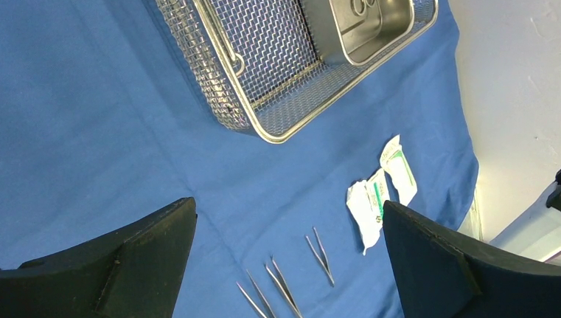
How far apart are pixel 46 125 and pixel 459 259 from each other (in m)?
0.250

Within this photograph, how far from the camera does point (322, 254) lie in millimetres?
415

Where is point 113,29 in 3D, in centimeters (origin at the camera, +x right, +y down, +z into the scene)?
(-12.2, -9.4, 23.8)

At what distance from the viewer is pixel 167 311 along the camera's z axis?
0.380 feet

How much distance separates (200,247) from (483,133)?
2.222ft

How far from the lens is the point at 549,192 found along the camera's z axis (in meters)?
0.367

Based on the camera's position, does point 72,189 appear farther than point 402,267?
Yes

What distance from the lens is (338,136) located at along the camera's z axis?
41.2 centimetres

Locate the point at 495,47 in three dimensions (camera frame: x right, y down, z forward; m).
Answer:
(0.407, -0.211, 0.586)

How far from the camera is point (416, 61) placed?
0.524m

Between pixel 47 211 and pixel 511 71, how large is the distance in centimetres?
73.5

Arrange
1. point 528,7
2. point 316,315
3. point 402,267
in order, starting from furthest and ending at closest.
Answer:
1. point 528,7
2. point 316,315
3. point 402,267

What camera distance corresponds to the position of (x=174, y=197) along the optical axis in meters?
0.279

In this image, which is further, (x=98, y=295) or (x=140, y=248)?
(x=140, y=248)

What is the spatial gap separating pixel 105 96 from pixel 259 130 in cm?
11.5

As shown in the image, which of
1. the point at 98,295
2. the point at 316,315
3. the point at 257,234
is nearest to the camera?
the point at 98,295

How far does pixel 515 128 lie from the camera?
0.644 m

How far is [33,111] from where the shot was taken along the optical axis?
21.3cm

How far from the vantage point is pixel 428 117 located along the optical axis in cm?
57.2

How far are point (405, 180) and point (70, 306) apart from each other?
1.716 ft

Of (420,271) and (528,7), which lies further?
(528,7)

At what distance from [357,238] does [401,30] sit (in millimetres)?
293

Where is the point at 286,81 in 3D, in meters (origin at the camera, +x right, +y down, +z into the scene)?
(0.007, -0.084, 0.346)
